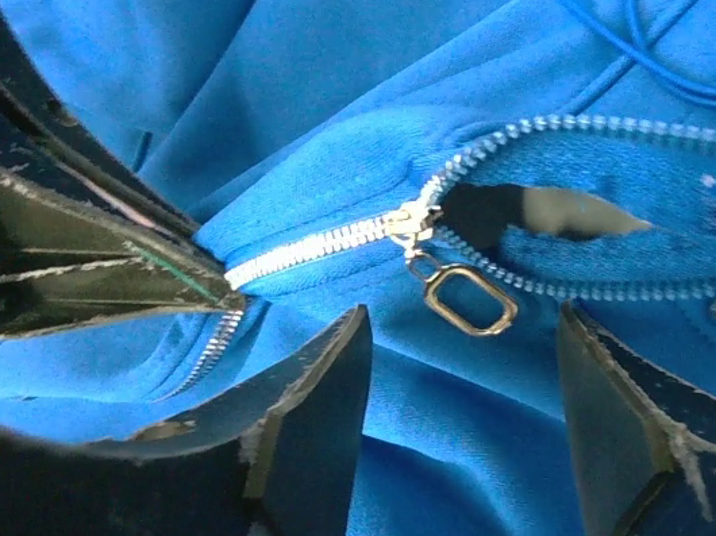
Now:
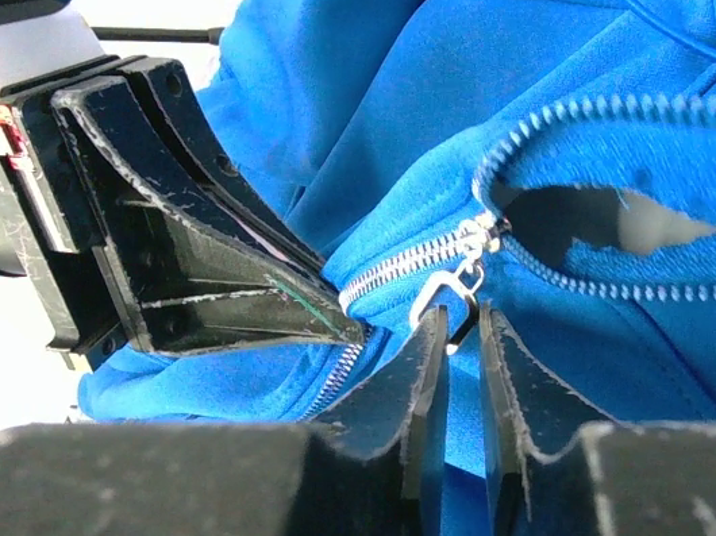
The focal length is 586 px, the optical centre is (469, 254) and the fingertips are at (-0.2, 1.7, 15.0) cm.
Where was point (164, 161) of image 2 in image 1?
out of view
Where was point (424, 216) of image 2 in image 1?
[340, 197]
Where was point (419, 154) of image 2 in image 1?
[312, 116]
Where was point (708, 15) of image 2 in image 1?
[619, 7]
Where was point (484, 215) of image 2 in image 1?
[415, 202]
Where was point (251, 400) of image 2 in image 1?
[114, 376]
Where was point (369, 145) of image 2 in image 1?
[242, 96]
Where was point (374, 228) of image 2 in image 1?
[273, 202]
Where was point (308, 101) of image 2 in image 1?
[159, 38]
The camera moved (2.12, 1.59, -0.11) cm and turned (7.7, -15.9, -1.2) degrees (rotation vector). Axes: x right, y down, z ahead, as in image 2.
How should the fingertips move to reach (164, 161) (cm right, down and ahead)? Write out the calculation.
Match in image 1: out of view, so can't triangulate
Depth ≈ 19.1 cm
Right of the camera ≈ -10.1 cm
Down from the camera ≈ -3.1 cm
From the fingertips = (right, down, depth) - fingertips = (-10.1, -3.1, 19.1) - (-0.2, 1.7, 15.0) = (-9.9, -4.8, 4.1) cm
Is that point where the fingertips would close? no
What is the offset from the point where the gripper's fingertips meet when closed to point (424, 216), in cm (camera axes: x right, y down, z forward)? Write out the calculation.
Match in image 1: (340, 197)
Lens distortion: small
Without the rotation = (340, 197) rotated by (-7.7, 15.9, 1.2) degrees = (505, 276)
Disparity in x = 505 - 424 = 81 px
Pixels from centre = 505 - 469 = 36 px
Depth = (focal length × move right - pixels from centre × move ahead) / disparity = (586 × 2.12 - 36 × (-0.11)) / 81 = (1242.32 - (-3.96)) / 81 = 1246.28 / 81 = 15.4 cm
Right of the camera = (x - centre x) × depth / focal length = (424 - 469) × 15.4 / 586 = -1.2 cm
Down from the camera = (y - centre y) × depth / focal length = (216 - 254) × 15.4 / 586 = -1.0 cm
From the fingertips = (right, down, depth) - fingertips = (-1.2, -1.0, 15.4) - (-0.2, 1.7, 15.0) = (-1.0, -2.7, 0.4) cm
Is that point where the fingertips would close? no
